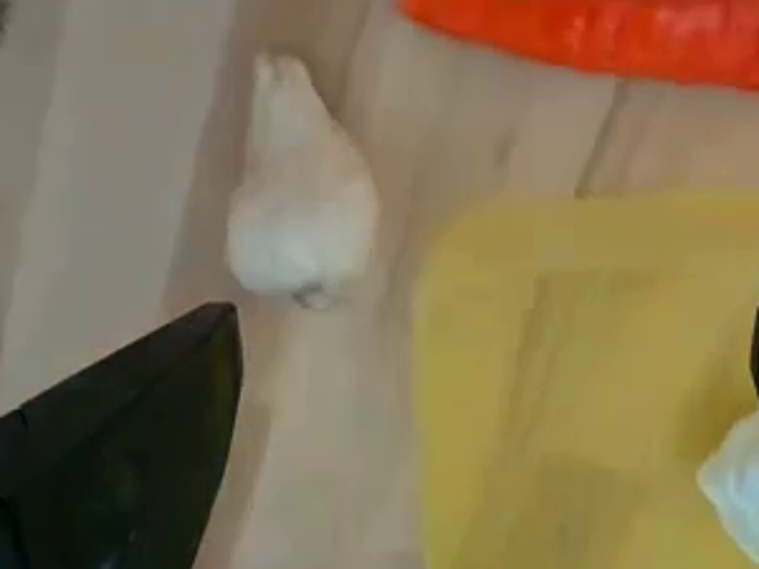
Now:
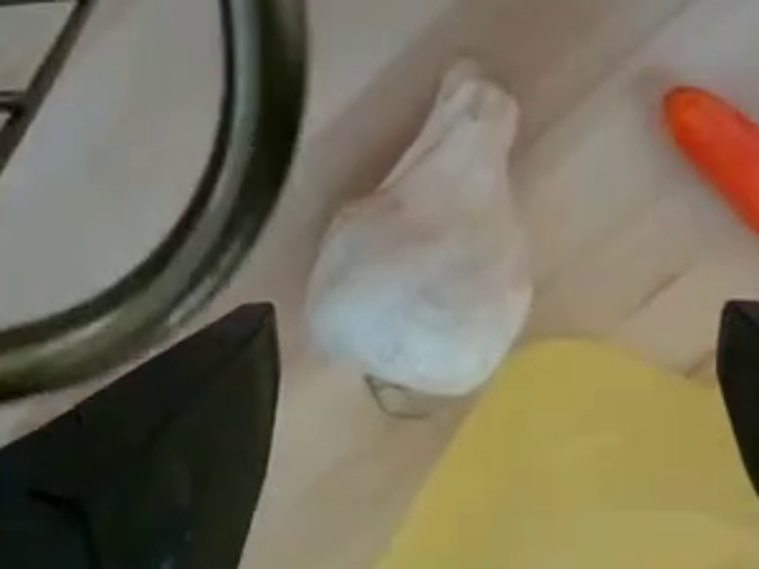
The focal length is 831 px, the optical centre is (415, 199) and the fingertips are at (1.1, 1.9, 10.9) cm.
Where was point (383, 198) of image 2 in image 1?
[249, 170]
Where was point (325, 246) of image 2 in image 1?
[229, 226]
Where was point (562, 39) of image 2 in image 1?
out of view
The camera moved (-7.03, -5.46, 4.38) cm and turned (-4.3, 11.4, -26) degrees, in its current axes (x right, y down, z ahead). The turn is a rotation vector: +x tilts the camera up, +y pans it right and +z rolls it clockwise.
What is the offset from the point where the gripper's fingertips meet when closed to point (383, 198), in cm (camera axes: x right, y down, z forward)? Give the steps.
In image 1: (249, 170)
Lens distortion: small
Without the rotation = (249, 170) rotated by (4.3, -11.4, 26) degrees = (118, -8)
Disparity in x = 118 - 383 = -265 px
Pixels from centre = 118 - 415 = -297 px
Depth = (focal length * move right - pixels from centre * move ahead) / disparity = (831 * (-7.03) - (-297) * 4.38) / (-265) = (-5841.93 - (-1300.86)) / (-265) = -4541.07 / (-265) = 17.1 cm
Right of the camera = (x - centre x) * depth / focal length = (383 - 415) * 17.1 / 831 = -0.7 cm
Down from the camera = (y - centre y) * depth / focal length = (198 - 199) * 17.1 / 831 = 0.0 cm
Offset = (right, down, depth) - fingertips = (-0.7, 0.0, 17.1) - (1.1, 1.9, 10.9) = (-1.8, -1.9, 6.2) cm
Is that point where the fingertips would close? no
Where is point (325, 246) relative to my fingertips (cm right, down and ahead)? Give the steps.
In image 1: (229, 226)
Lens distortion: small
Without the rotation = (229, 226) rotated by (4.3, -11.4, 26) degrees = (72, 36)
Disparity in x = 72 - 325 = -253 px
Pixels from centre = 72 - 415 = -343 px
Depth = (focal length * move right - pixels from centre * move ahead) / disparity = (831 * (-7.03) - (-343) * 4.38) / (-253) = (-5841.93 - (-1502.34)) / (-253) = -4339.59 / (-253) = 17.2 cm
Right of the camera = (x - centre x) * depth / focal length = (325 - 415) * 17.2 / 831 = -1.9 cm
Down from the camera = (y - centre y) * depth / focal length = (246 - 199) * 17.2 / 831 = 1.0 cm
Offset = (right, down, depth) - fingertips = (-1.9, 1.0, 17.2) - (1.1, 1.9, 10.9) = (-3.0, -0.9, 6.3) cm
Is that point where the fingertips would close? no
